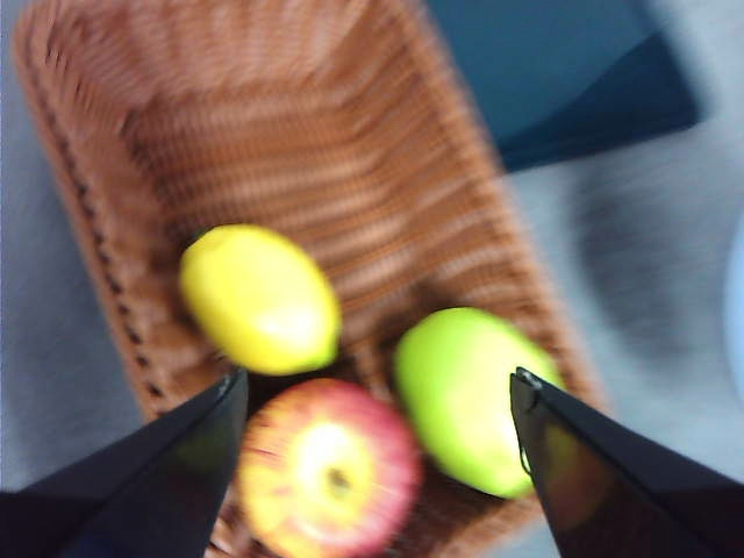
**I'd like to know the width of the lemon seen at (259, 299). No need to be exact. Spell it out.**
Seventy-nine millimetres.

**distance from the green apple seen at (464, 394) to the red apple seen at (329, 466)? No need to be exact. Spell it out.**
Sixty-six millimetres.

